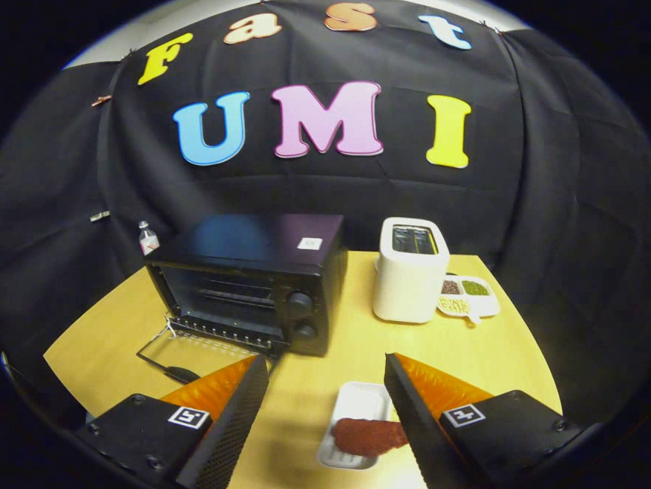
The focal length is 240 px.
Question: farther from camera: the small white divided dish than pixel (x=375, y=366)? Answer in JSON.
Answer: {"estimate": true}

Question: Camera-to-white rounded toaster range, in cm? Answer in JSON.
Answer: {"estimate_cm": 37.8}

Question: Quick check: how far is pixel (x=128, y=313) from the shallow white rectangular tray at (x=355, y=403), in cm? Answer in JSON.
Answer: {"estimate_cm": 60.9}

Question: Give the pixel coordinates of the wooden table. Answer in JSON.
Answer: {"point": [318, 369]}

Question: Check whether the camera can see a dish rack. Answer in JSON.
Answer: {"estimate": false}

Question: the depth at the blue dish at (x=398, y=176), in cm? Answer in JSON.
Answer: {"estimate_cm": null}

